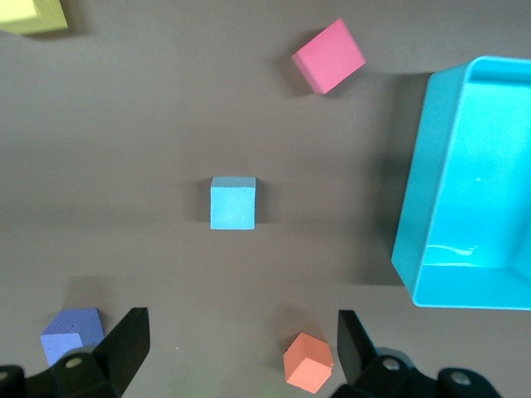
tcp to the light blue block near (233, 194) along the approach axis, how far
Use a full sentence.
Looking down the gripper's axis, the fingertips are behind the light blue block near (233, 194) by 26.6 cm.
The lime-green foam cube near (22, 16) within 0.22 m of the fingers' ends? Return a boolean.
false
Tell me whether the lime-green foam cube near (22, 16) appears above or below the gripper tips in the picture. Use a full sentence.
The lime-green foam cube near (22, 16) appears above the gripper tips in the picture.
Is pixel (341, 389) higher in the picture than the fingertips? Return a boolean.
False.
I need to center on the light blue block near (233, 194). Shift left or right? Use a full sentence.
The lateral correction needed for the light blue block near (233, 194) is to the left.
